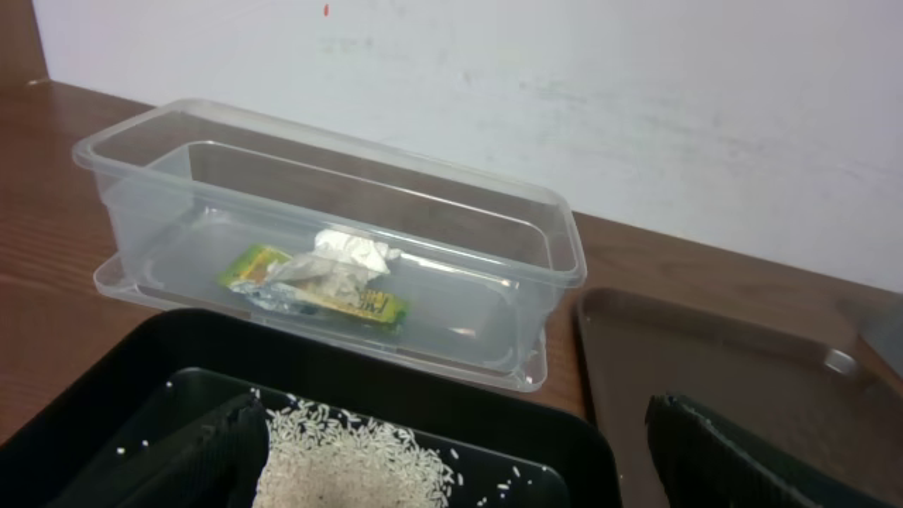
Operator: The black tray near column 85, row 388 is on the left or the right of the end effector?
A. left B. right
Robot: A. left
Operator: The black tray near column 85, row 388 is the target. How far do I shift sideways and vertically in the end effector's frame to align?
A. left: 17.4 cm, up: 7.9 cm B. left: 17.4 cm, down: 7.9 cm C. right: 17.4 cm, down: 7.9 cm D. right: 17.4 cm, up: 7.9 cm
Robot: B. left: 17.4 cm, down: 7.9 cm
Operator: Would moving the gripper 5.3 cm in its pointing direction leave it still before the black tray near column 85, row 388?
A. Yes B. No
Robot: A. Yes
